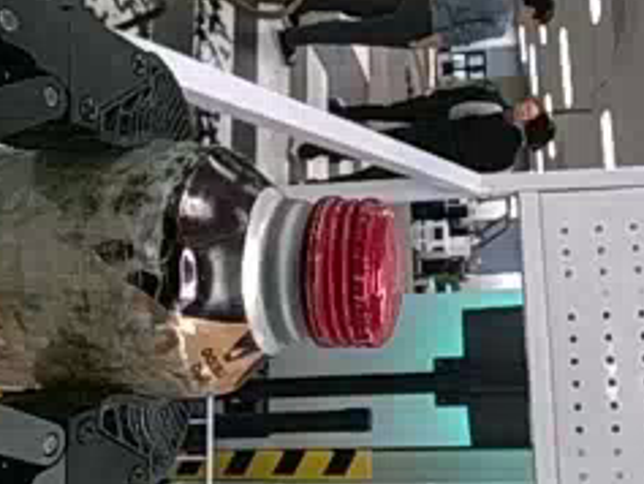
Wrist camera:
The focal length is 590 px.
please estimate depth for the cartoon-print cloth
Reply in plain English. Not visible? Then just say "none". none
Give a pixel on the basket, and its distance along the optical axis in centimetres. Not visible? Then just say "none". none
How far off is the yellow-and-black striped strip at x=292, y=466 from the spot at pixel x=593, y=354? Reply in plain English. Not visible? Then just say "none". Looks like 178.9 centimeters.
